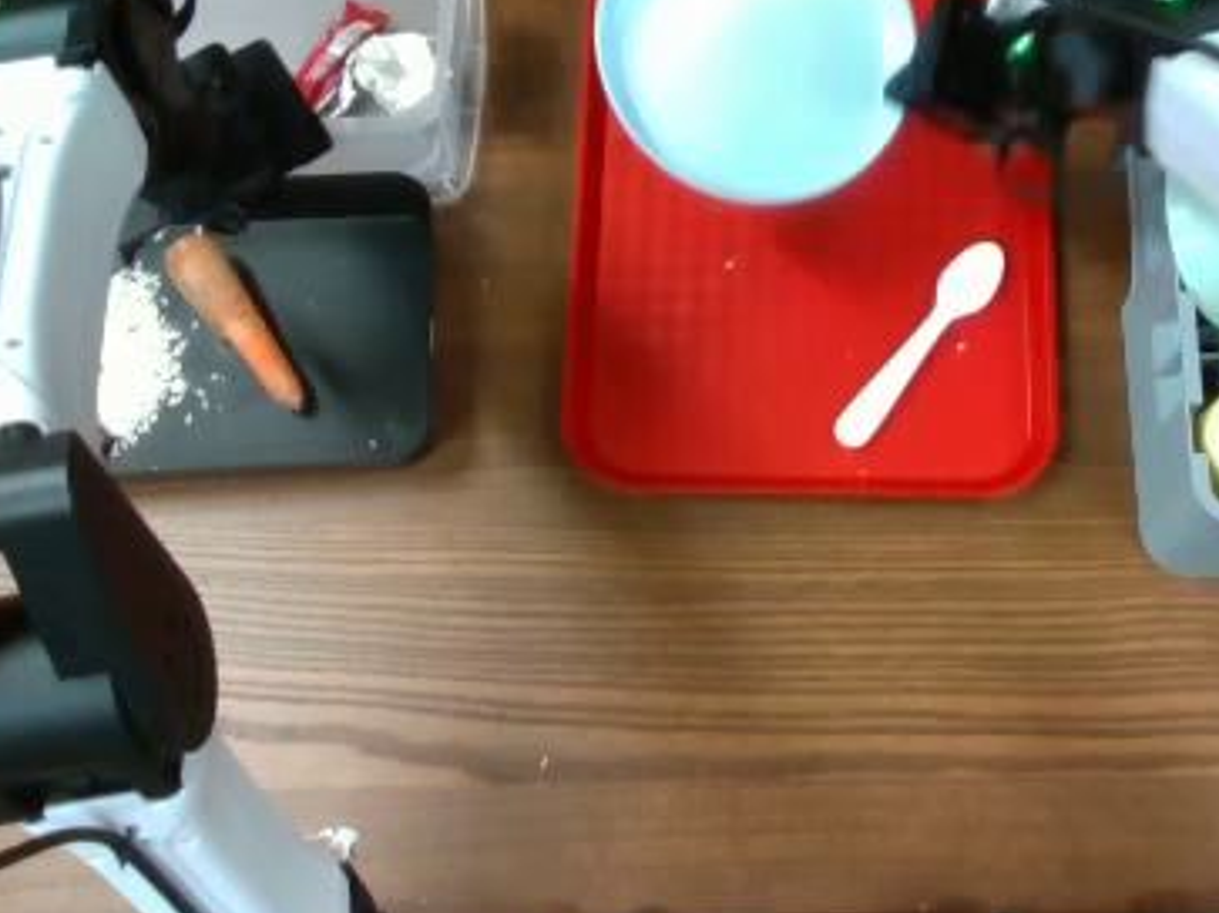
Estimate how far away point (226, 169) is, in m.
0.759
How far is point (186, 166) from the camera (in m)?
0.713
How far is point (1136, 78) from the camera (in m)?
0.652
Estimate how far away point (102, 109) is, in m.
0.559
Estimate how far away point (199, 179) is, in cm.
73.6
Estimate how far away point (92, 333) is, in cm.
53.0
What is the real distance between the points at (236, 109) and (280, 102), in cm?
2.8
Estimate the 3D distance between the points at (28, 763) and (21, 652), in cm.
3.7
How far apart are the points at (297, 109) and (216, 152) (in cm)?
6.3
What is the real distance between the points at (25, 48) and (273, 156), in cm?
20.3
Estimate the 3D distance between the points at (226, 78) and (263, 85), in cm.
2.5
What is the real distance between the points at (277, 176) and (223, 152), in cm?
3.5
